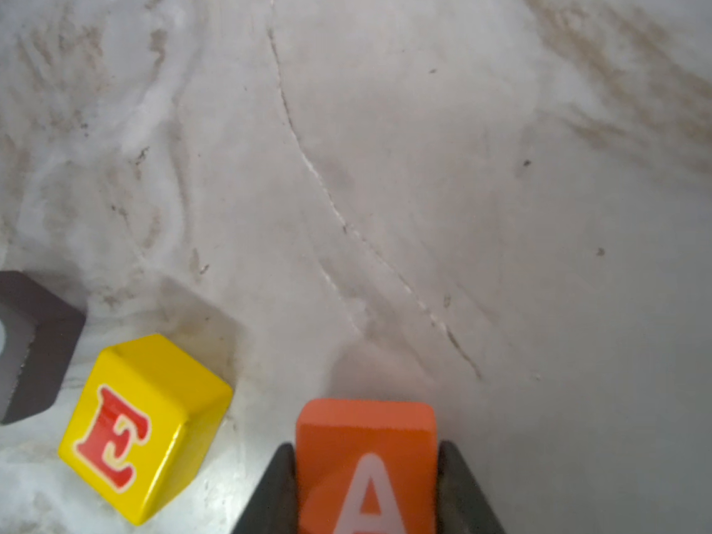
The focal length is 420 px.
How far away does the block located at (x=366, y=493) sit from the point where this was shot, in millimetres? Maybe 89 millimetres.
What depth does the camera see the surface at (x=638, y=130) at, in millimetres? It's roughly 89 millimetres from the lens.
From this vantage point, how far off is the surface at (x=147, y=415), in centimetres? About 10.2 centimetres.
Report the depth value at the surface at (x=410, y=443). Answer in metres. About 0.088 metres from the camera.
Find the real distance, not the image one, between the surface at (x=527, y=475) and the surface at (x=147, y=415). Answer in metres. Close to 0.088 metres.
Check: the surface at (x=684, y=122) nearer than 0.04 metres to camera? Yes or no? No.
